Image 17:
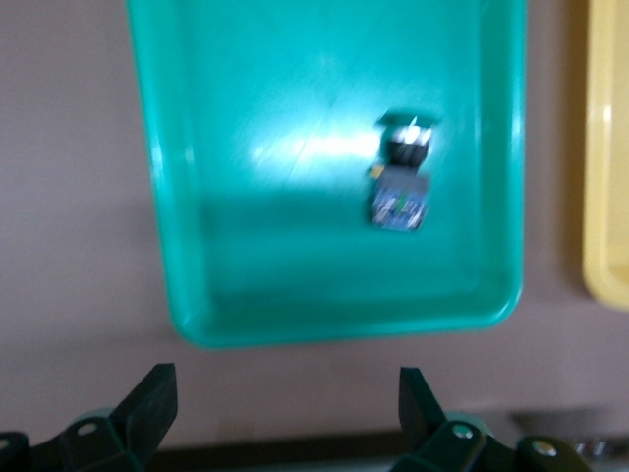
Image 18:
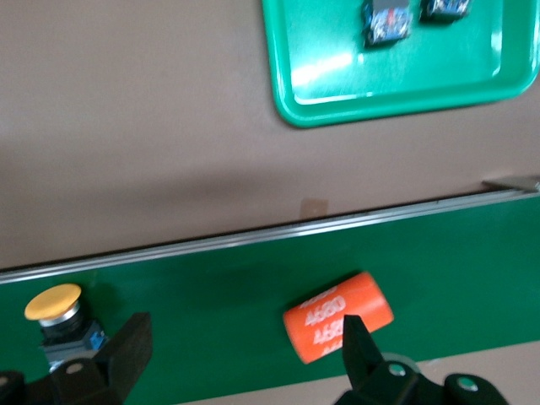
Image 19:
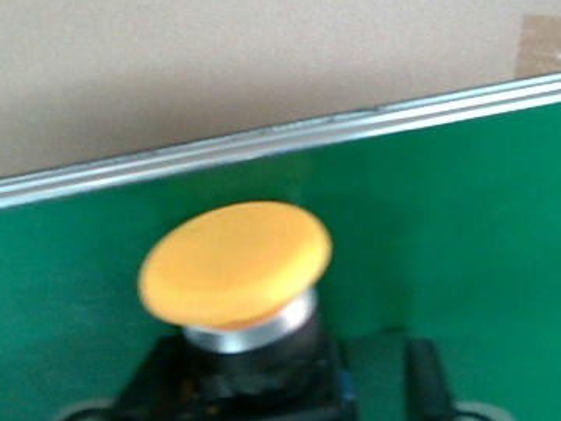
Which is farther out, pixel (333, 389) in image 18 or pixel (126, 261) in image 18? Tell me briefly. Looks like pixel (333, 389) in image 18.
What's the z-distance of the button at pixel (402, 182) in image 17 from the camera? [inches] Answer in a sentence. I'd estimate 10.0 in.
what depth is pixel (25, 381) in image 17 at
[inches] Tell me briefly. Somewhere near 12.0 in.
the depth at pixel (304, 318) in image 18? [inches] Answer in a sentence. Its depth is about 10.8 in.
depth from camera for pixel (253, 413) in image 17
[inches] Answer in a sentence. It's roughly 12.2 in from the lens.
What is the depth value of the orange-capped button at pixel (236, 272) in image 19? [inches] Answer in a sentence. I'd estimate 4.9 in.
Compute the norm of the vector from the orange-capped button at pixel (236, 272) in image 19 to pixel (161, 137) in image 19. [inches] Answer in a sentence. They're about 4.0 in apart.
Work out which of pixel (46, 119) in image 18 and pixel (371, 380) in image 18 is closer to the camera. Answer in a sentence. It's pixel (371, 380) in image 18.
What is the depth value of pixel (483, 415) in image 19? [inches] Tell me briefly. Approximately 4.6 in.
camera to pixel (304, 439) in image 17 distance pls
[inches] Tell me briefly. Depth: 12.3 in.
